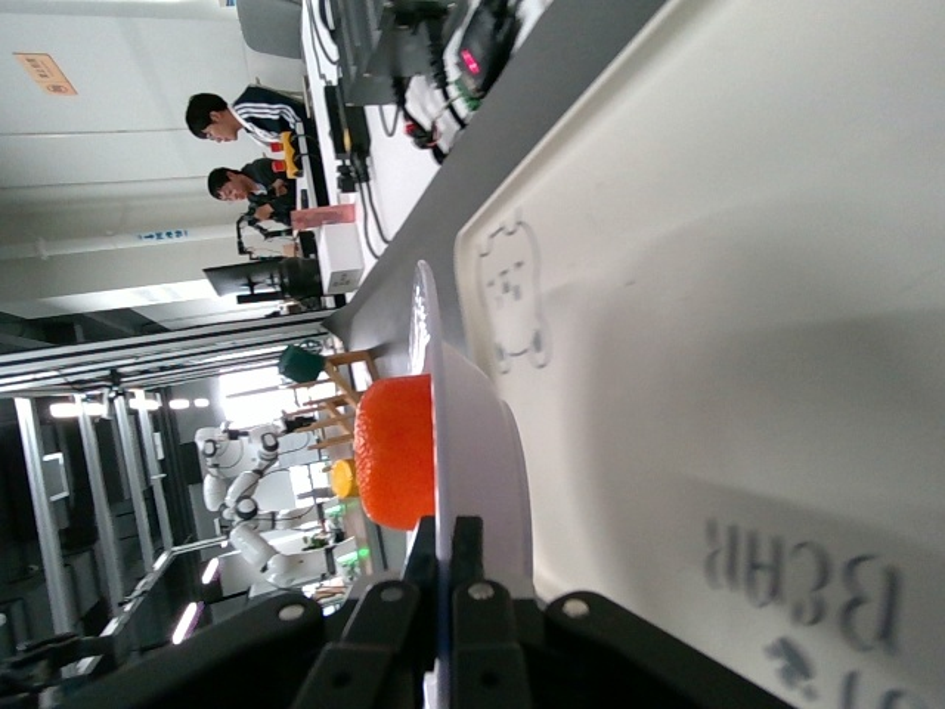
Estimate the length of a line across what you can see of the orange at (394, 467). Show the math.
Physical span ≈ 5.8 cm
Opposite edges: (394, 377), (394, 528)
Apparent span = 528 - 377 = 151 px
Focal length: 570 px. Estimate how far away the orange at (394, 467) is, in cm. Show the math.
Distance from the camera = focal length · physical span / apparent span = 570 · 5.8 / 151 = 21.9 cm
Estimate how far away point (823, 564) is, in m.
0.177
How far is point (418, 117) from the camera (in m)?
0.564
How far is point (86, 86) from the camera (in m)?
3.237
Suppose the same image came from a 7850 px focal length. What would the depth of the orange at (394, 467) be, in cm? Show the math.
Distance from the camera = focal length · physical span / apparent span = 7850 · 5.8 / 151 = 301.5 cm
